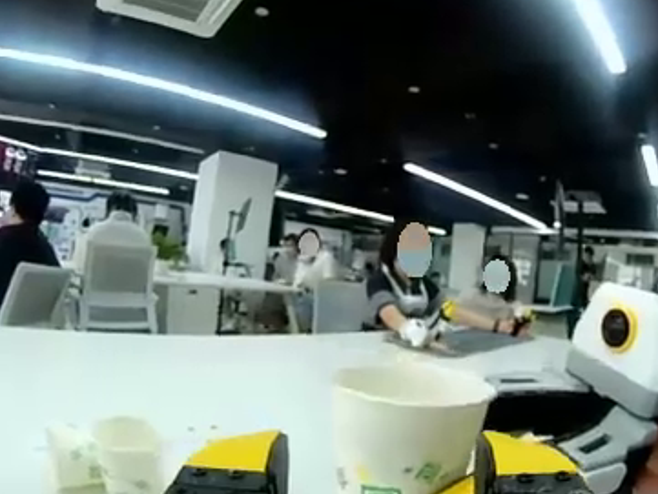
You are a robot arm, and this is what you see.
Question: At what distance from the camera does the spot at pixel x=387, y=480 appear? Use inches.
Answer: 4.9 inches

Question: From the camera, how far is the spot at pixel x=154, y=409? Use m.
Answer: 0.513 metres

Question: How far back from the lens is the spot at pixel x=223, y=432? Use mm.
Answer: 480 millimetres

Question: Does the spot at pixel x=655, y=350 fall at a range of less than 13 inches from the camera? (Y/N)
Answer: Y

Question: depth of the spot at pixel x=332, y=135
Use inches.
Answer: 180.5 inches

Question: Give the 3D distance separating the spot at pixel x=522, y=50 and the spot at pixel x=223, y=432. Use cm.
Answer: 291.6 centimetres

